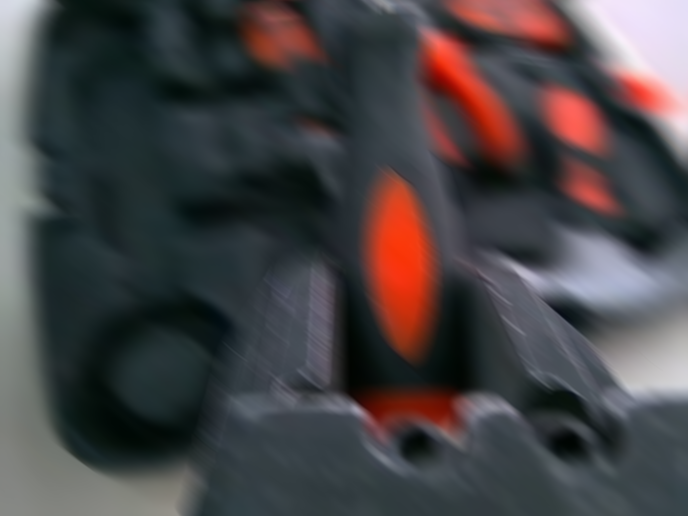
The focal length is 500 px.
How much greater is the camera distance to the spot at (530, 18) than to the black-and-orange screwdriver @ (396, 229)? 20.3 cm
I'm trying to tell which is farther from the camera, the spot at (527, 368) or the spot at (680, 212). The spot at (680, 212)
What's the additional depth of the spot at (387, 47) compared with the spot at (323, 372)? 3.7 cm
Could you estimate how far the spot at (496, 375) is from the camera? 6.7 cm
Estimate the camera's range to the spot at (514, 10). 28.8 cm
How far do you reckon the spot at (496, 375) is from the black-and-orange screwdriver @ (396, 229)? 2.9 cm
